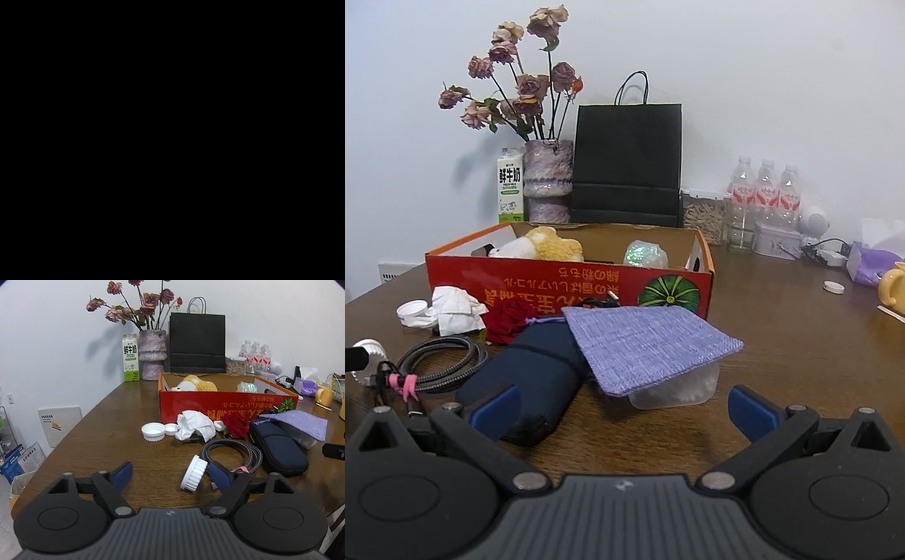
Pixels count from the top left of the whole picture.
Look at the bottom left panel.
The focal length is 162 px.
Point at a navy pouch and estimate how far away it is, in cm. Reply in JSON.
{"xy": [278, 450], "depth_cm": 19.3}
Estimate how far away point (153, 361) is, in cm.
68.3
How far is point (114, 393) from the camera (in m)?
0.550
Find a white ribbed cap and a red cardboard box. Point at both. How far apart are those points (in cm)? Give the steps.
White ribbed cap: at (194, 475), depth ≈ 15.9 cm
Red cardboard box: at (228, 407), depth ≈ 29.4 cm
Gap in the image plane ≈ 12.1 cm
Depth gap = 29.4 - 15.9 = 13.5 cm
Total distance = sqrt(gap in the image plane^2 + depth gap^2) = sqrt(12.1^2 + 13.5^2) = 18.1 cm
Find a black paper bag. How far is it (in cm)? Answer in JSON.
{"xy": [197, 342], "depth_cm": 64.9}
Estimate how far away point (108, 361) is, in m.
0.784
